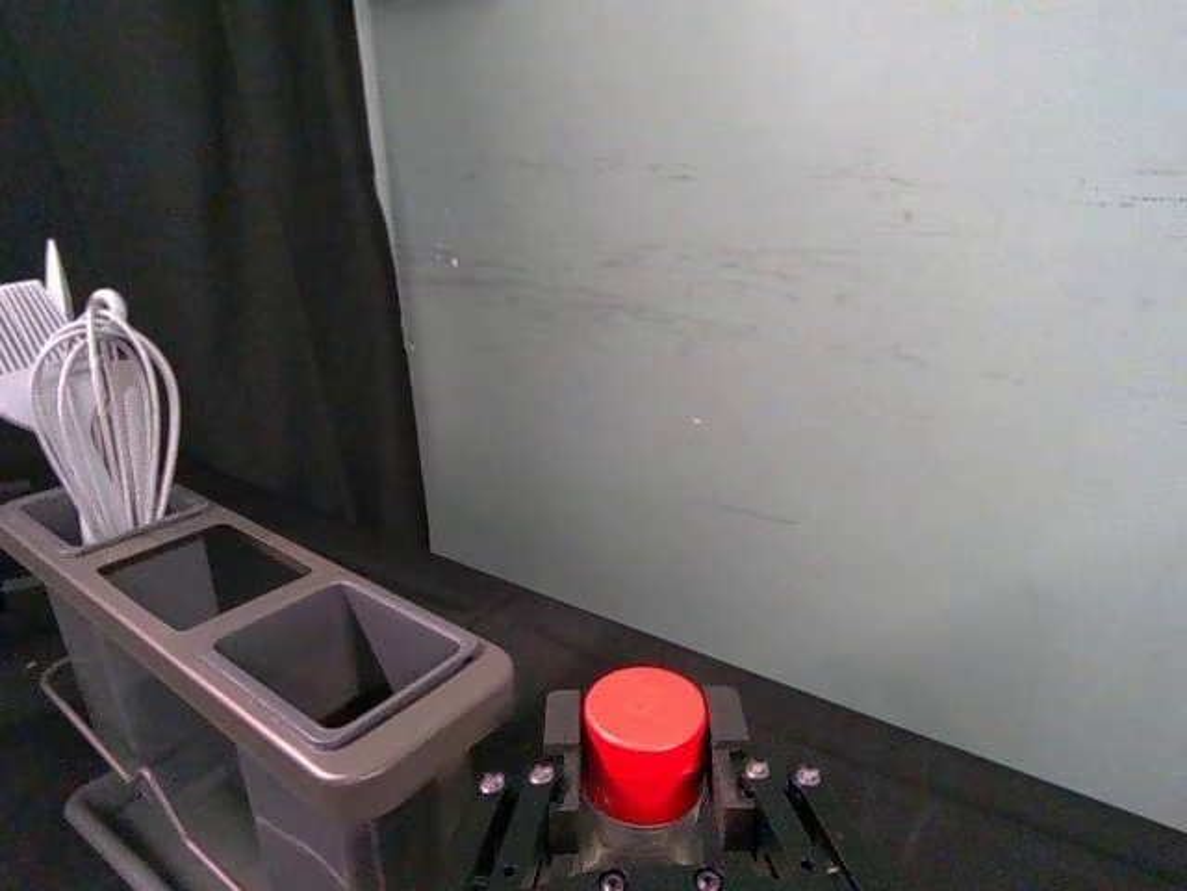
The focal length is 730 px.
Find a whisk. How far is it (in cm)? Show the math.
Location: (101, 375)
Edges: (69, 324), (156, 519)
Span in pixels = sqrt((156 - 69)^2 + (519 - 324)^2) = 214 px
Real span ≈ 7.6 cm
Distance = focal length * real span / span in pixels = 730 * 7.6 / 214 = 25.9 cm
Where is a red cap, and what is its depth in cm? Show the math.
Location: (644, 715)
Edges: (635, 822), (650, 669)
Span in pixels = sqrt((650 - 635)^2 + (822 - 669)^2) = 154 px
Real span ≈ 3.0 cm
Distance = focal length * real span / span in pixels = 730 * 3.0 / 154 = 14.2 cm
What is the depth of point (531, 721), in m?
0.41
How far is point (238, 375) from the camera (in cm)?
88.4
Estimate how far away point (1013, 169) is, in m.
0.54
